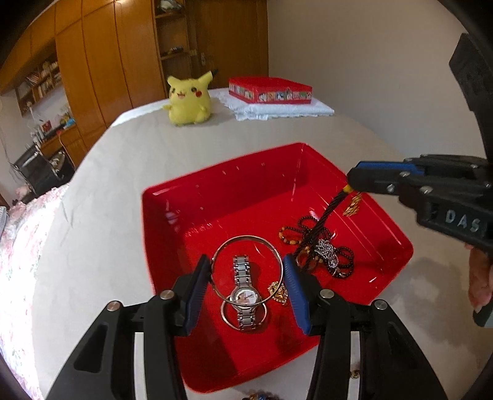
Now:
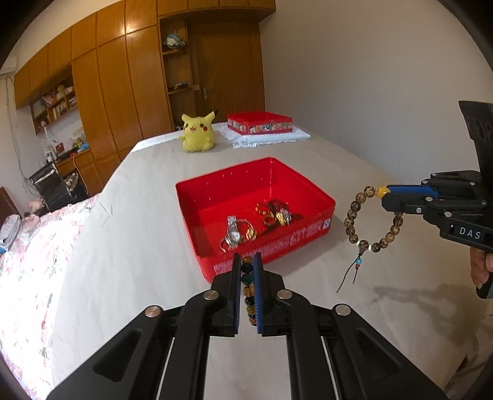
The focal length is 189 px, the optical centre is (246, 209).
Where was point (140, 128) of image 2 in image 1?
[130, 100]
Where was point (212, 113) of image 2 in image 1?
[208, 73]
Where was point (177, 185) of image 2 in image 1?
[147, 192]
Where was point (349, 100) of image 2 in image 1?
[370, 76]
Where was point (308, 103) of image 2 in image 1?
[319, 73]
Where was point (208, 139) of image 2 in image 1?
[202, 108]
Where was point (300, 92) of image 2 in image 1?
[311, 61]
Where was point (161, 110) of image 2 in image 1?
[153, 77]
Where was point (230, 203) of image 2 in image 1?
[236, 217]
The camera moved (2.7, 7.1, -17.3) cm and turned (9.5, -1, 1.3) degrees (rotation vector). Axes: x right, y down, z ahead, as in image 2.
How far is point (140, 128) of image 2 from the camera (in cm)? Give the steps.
Same point in image 1: (130, 100)
Lens distortion: too large to triangulate
Estimated depth ≈ 174.2 cm
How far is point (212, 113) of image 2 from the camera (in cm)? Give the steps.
Same point in image 1: (208, 73)
Lens distortion: too large to triangulate
Estimated depth ≈ 64.4 cm
